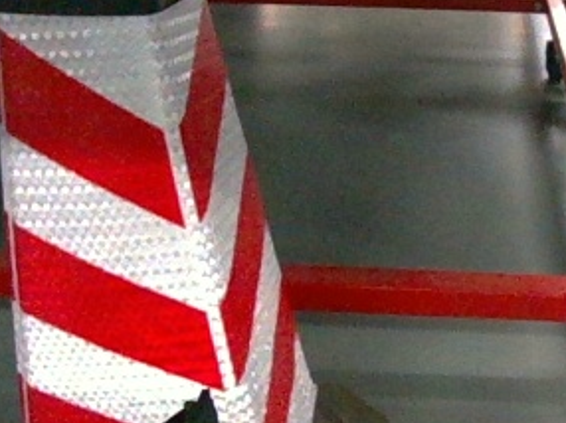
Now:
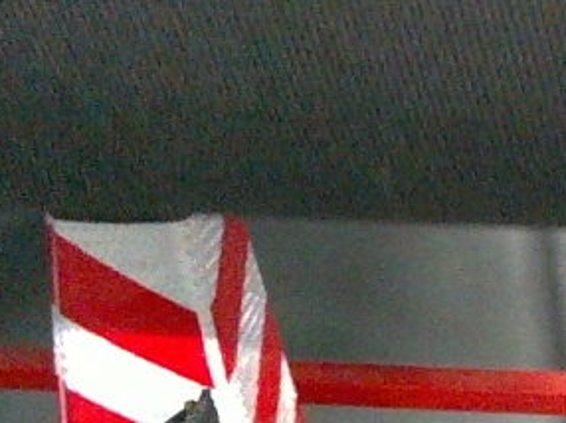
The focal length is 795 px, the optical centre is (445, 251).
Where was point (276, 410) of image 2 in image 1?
[257, 275]
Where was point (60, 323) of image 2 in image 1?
[8, 146]
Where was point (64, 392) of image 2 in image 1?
[13, 231]
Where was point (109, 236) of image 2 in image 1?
[62, 33]
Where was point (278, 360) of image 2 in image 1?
[259, 224]
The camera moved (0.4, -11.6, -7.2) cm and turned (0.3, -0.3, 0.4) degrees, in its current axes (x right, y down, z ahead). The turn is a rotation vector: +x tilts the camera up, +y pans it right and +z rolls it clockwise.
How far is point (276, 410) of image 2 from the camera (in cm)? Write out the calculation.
Same point in image 1: (257, 275)
Lens distortion: small
Corrected for the turn = (257, 275) rotated by (-0.3, 0.3, -0.4) degrees = (262, 280)
Shift in y = 280 − 410 = -130 px
Pixels from centre = 280 − 251 = 29 px
Depth = (focal length × move down − pixels from centre × move ahead) / shift = (795 × (-11.6) − 29 × (-7.2)) / (-130) = (-9222 − (-208.8)) / (-130) = -9013.2 / (-130) = 69.3 cm
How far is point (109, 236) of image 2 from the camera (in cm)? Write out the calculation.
Same point in image 1: (62, 33)
Lens distortion: small
Corrected for the turn = (62, 33) rotated by (-0.3, 0.3, -0.4) degrees = (66, 41)
Shift in y = 41 − 236 = -195 px
Pixels from centre = 41 − 251 = -210 px
Depth = (focal length × move down − pixels from centre × move ahead) / shift = (795 × (-11.6) − (-210) × (-7.2)) / (-195) = (-9222 − 1512) / (-195) = -10734 / (-195) = 55.0 cm
